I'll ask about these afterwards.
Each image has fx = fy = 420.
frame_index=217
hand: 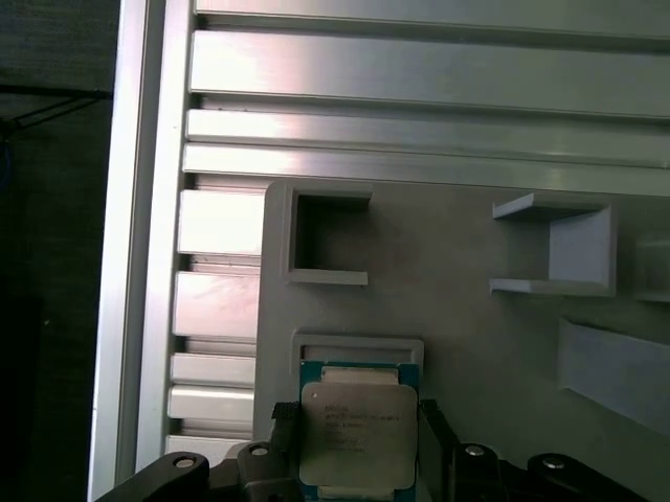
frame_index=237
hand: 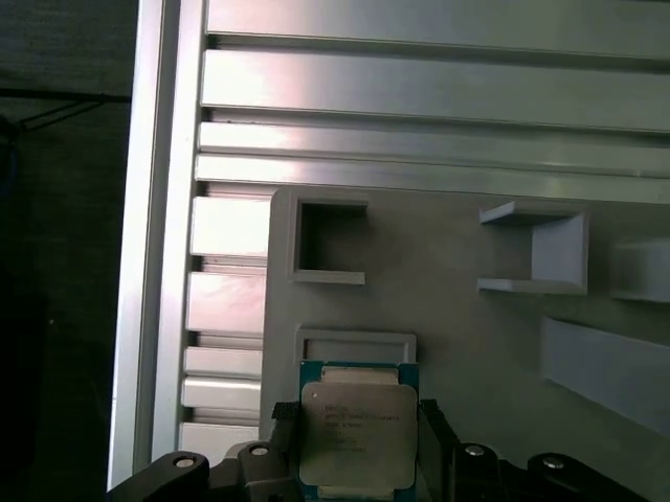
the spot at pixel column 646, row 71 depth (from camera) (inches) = 8.9
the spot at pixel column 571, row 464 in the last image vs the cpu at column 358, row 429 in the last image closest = spot at pixel column 571, row 464 in the last image
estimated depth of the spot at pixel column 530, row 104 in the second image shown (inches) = 8.7
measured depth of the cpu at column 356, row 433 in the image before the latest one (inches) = 5.9
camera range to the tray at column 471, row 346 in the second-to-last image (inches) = 7.6
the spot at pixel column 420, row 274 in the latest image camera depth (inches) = 8.4
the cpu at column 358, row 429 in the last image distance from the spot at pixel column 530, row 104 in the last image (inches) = 7.4
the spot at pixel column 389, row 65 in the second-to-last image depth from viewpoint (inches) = 8.0
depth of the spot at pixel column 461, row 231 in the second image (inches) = 8.4
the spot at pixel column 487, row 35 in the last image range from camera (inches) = 8.7
